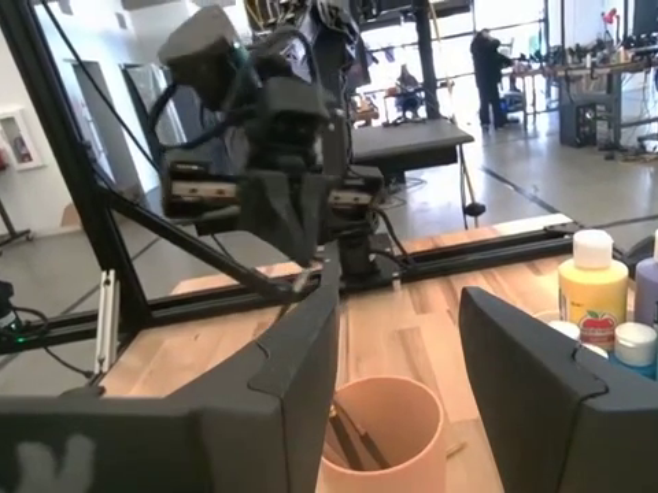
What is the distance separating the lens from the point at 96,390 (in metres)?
0.578

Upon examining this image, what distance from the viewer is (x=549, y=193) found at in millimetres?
3545

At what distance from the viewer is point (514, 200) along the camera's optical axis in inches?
139.17

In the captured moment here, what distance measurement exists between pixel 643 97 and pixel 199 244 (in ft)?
15.434

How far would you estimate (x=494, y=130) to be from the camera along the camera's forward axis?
4.992 m

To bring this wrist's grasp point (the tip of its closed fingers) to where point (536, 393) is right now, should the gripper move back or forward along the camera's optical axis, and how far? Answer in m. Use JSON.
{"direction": "back", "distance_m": 0.041}

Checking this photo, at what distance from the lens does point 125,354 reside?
66.8cm

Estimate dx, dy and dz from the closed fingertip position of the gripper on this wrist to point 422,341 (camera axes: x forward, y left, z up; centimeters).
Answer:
(42.7, -9.6, -9.7)

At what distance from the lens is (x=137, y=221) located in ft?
2.197

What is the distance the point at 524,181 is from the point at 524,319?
4.294 meters

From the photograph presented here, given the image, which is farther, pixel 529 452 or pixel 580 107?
pixel 580 107

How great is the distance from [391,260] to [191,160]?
0.439 metres

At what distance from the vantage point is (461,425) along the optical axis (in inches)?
15.63

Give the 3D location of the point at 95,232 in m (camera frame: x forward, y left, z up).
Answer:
(0.672, 0.339, 0.021)

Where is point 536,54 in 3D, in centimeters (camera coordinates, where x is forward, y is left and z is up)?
(457.6, -222.7, 206.5)

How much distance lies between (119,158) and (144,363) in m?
3.774

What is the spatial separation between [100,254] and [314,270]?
0.326 meters

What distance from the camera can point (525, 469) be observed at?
2.80 inches

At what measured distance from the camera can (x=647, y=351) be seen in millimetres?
298

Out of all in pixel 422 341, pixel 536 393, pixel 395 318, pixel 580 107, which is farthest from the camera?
pixel 580 107

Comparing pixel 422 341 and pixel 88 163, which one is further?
pixel 88 163

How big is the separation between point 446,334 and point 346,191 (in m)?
0.240

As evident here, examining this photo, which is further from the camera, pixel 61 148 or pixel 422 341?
pixel 61 148

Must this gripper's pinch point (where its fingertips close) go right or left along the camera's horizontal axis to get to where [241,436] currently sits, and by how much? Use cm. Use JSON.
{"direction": "left", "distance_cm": 2.8}

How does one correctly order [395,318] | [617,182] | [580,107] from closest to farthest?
[395,318]
[617,182]
[580,107]

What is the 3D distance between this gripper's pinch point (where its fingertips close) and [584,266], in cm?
28.4

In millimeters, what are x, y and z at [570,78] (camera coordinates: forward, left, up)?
(4456, -2543, 1766)
